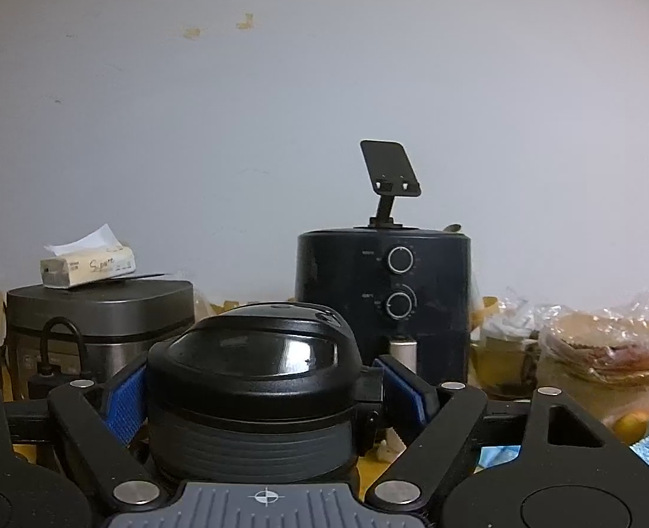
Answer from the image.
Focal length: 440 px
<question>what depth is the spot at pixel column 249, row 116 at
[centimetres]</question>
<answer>approximately 96.8 centimetres</answer>
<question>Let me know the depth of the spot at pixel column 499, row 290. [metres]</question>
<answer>approximately 1.014 metres</answer>
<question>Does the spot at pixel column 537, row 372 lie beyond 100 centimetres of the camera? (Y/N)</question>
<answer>N</answer>
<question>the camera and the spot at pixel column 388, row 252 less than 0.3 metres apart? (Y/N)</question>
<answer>N</answer>
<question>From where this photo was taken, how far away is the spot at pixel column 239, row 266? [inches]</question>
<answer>approximately 38.5 inches</answer>
